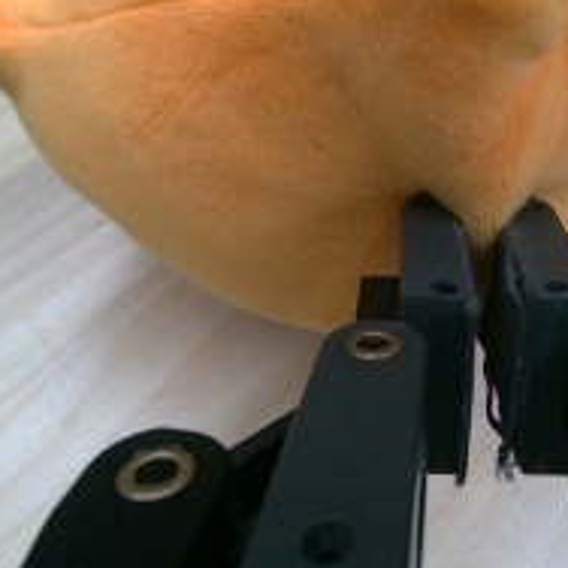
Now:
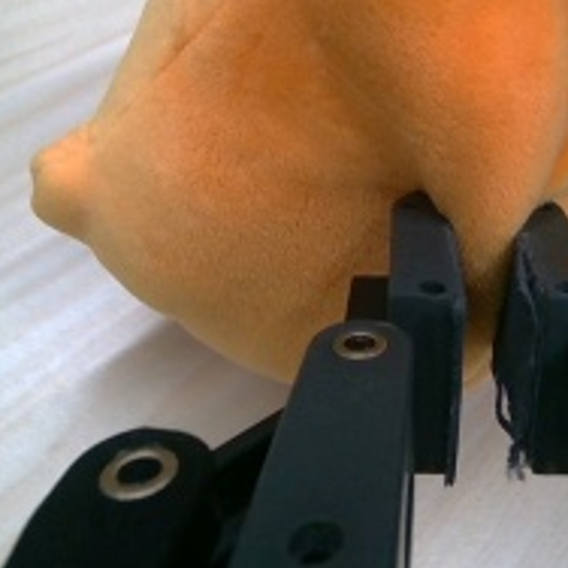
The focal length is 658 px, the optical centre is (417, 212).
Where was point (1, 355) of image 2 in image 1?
[7, 334]
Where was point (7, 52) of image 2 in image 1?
out of view
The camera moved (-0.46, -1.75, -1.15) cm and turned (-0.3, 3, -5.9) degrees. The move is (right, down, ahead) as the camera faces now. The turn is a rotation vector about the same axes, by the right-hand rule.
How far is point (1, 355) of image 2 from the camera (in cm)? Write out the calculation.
Same point in image 1: (7, 334)
Lens distortion: small
Without the rotation = (7, 334) rotated by (0.3, -3, 5.9) degrees = (-53, 289)
Shift in y = 289 - 355 = -66 px
Pixels from centre = 289 - 212 = 77 px
Depth = (focal length × move down - pixels from centre × move ahead) / shift = (658 × (-1.75) - 77 × (-1.15)) / (-66) = (-1151.5 - (-88.55)) / (-66) = -1062.95 / (-66) = 16.1 cm
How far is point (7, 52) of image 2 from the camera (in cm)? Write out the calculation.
Same point in image 1: out of view, so can't triangulate
Estimated depth ≈ 21.2 cm
